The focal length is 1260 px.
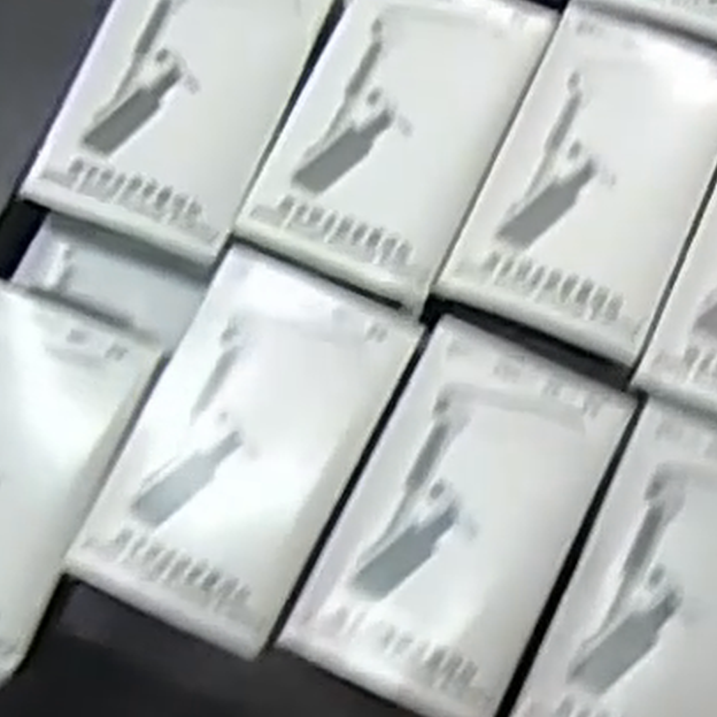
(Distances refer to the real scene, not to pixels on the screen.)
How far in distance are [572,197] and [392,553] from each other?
12.8 centimetres

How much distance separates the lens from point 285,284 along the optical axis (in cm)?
40.7

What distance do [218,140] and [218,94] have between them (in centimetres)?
1.8

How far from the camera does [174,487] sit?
0.395 metres

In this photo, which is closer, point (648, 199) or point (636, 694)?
point (636, 694)

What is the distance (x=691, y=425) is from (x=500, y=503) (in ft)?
0.212

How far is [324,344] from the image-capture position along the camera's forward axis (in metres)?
0.402

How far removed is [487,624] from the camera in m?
0.373

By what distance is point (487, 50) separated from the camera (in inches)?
16.96

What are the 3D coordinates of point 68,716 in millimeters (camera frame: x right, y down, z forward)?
(-159, 197, 696)

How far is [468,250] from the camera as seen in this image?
1.334ft

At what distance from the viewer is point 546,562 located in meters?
0.378

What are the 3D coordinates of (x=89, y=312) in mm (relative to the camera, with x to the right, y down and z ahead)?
(-86, -14, 418)

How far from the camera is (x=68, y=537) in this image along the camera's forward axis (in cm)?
39.4

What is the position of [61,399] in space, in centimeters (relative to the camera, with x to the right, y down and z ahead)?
(-9.3, 1.3, 40.7)

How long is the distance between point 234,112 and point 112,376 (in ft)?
0.318

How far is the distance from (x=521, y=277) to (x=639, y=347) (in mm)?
44

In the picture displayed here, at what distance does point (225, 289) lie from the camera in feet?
1.346

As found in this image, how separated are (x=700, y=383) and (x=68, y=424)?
0.199 m
